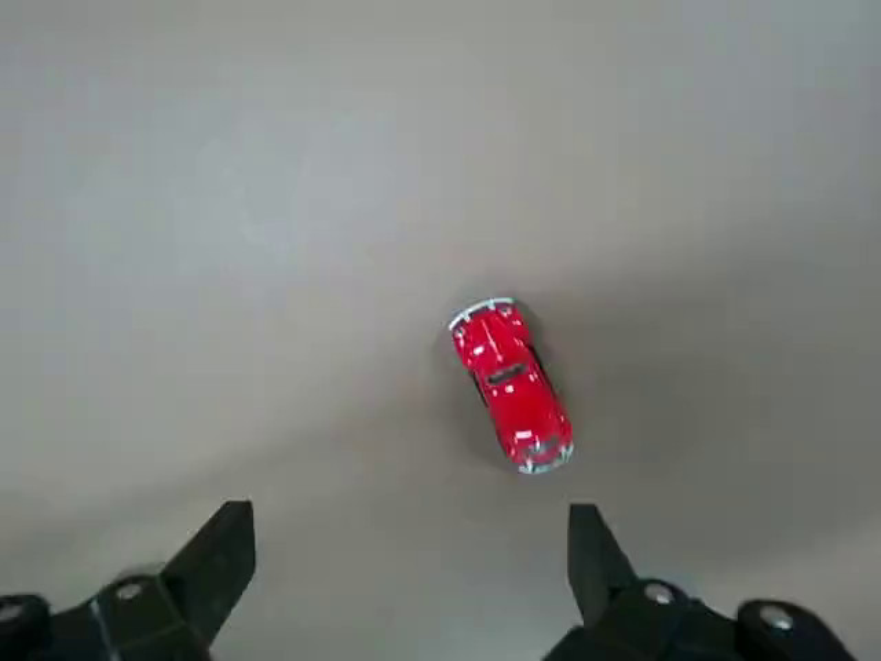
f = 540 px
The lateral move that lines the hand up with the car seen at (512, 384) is 4.7 cm right.
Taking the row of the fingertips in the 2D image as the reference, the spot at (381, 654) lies below it.
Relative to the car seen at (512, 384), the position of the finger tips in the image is lower.
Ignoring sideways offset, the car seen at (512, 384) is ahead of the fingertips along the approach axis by 16.6 cm.
